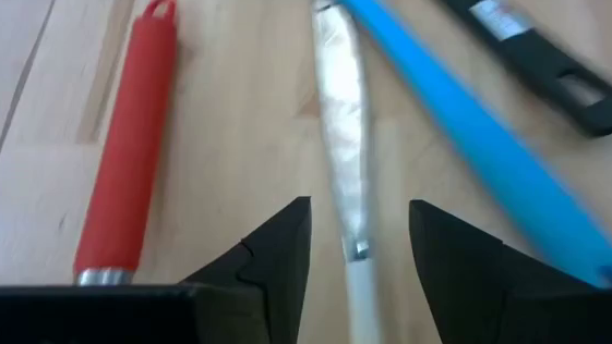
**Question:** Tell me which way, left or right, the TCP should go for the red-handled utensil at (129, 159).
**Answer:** left

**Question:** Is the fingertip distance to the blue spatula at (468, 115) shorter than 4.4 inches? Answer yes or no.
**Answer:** yes

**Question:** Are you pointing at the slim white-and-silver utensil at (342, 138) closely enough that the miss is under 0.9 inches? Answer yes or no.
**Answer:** yes

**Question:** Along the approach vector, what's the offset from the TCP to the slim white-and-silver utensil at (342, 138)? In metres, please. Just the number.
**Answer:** 0.04

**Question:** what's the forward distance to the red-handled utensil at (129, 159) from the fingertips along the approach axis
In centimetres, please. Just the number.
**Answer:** 3

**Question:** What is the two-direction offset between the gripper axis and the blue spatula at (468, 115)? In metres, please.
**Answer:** right: 0.04, up: 0.02

